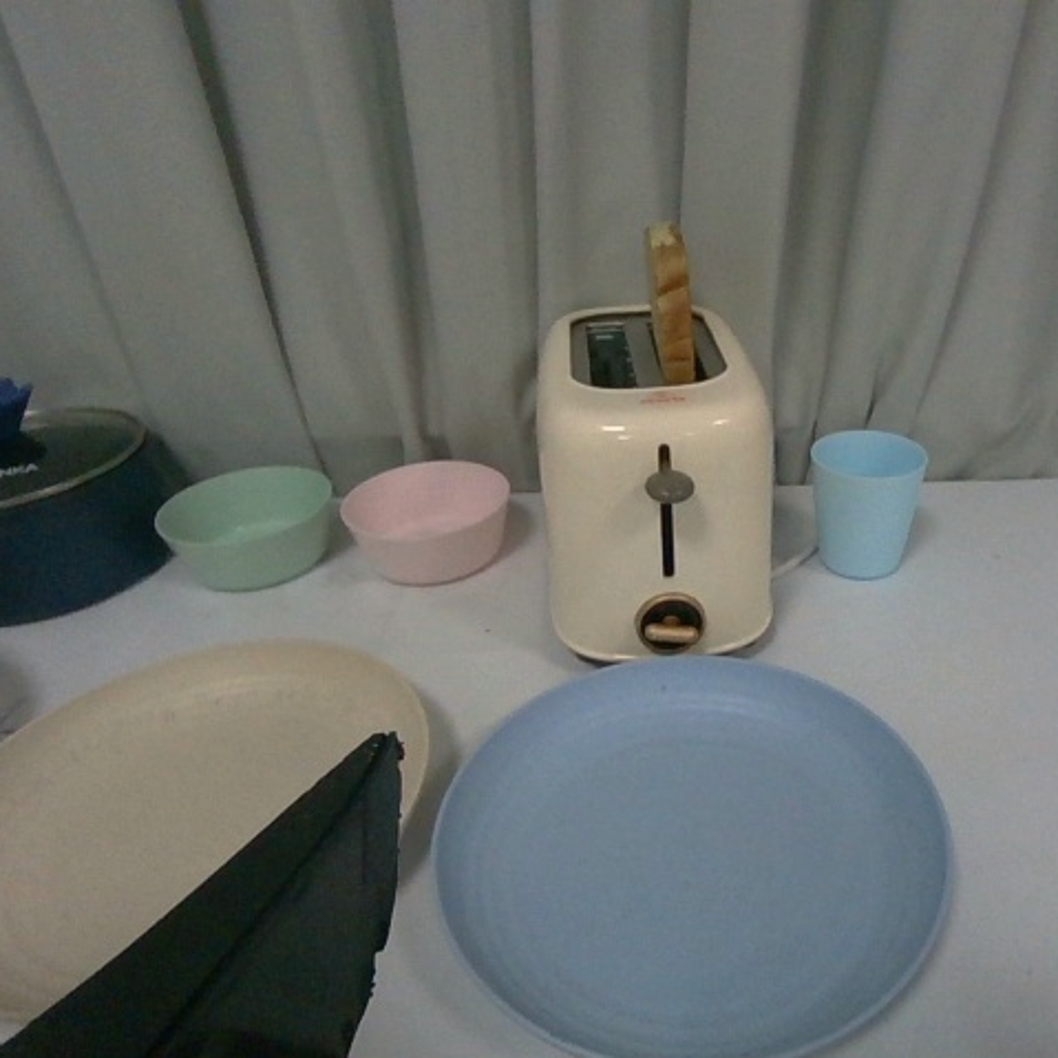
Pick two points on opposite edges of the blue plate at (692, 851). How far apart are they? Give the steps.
True size ~ 21.9 cm
Opposite edges: (436, 859), (948, 859)
Size in pixels = 948 - 436 = 512 px
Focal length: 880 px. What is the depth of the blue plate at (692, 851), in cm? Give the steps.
Distance = focal length * true size / size in pixels = 880 * 21.9 / 512 = 37.6 cm
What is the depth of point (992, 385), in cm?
66.6
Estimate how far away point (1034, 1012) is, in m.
0.338
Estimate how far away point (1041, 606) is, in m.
0.574
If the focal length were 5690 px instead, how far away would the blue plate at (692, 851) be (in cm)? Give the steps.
Distance = focal length * true size / size in pixels = 5690 * 21.9 / 512 = 243.4 cm
